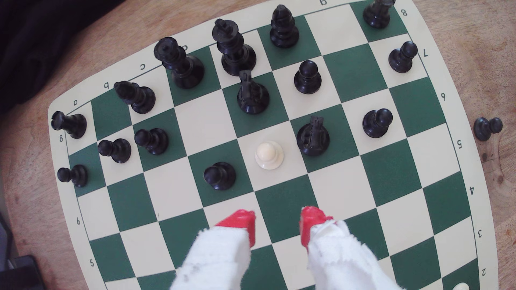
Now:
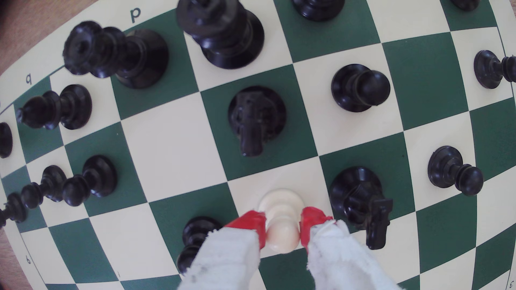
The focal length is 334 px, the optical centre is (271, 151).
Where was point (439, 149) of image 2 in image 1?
[368, 113]
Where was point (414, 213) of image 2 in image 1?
[358, 157]
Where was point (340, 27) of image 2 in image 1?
[297, 50]
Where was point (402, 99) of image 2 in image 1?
[338, 84]
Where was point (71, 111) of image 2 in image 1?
[143, 99]
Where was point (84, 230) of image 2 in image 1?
[138, 183]
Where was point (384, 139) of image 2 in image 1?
[329, 109]
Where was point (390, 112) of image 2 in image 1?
[331, 92]
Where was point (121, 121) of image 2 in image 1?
[174, 107]
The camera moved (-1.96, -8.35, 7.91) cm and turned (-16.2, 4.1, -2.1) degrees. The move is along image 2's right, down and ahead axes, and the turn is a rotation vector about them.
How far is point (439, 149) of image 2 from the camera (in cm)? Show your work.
In image 1: (368, 113)
Lens distortion: too large to triangulate
Depth by eye ≈ 12.7 cm
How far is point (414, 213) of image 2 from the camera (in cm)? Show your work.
In image 1: (358, 157)
Lens distortion: too large to triangulate
Depth by eye ≈ 13.4 cm
